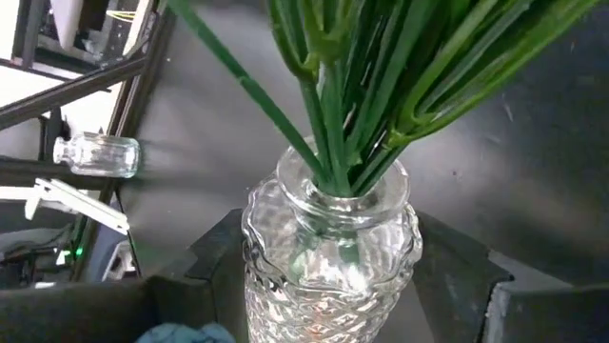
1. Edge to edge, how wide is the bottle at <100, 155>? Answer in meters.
about 0.06 m
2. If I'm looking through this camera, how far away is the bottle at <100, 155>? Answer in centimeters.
about 44 cm
